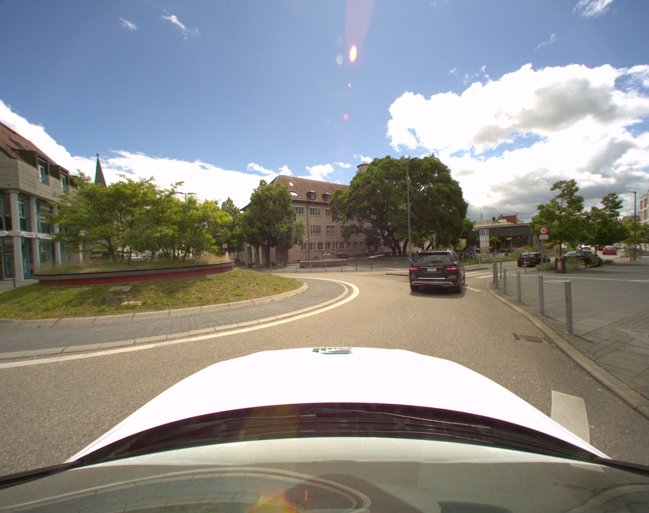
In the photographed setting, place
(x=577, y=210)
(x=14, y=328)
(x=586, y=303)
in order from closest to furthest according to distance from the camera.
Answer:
(x=14, y=328) → (x=586, y=303) → (x=577, y=210)

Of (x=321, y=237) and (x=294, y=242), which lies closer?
(x=294, y=242)

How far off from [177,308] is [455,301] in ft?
28.0

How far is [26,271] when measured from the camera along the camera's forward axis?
803 inches

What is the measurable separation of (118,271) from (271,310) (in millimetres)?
5487

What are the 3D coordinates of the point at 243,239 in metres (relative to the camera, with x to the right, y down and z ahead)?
(-11.04, -2.04, 31.19)

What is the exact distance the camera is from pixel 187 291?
7.97 meters

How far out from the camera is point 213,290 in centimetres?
841

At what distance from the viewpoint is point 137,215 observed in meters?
9.61

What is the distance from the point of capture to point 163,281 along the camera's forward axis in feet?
27.4

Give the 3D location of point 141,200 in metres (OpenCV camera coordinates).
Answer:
(-6.71, -1.93, 8.70)

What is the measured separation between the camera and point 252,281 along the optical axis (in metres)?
9.98

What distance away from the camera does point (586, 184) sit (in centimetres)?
3354

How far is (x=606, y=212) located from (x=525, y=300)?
103ft

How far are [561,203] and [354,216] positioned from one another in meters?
31.2

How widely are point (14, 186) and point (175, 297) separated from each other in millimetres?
23279

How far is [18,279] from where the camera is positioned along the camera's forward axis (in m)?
20.0

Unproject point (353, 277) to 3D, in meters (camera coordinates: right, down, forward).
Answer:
(1.70, 1.58, 17.04)

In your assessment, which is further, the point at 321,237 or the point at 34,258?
the point at 321,237

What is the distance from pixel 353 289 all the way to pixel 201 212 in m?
7.07

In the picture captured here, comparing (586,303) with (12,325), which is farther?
(586,303)

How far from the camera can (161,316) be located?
6429 mm

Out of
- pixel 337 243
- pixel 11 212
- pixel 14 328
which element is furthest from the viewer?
pixel 337 243
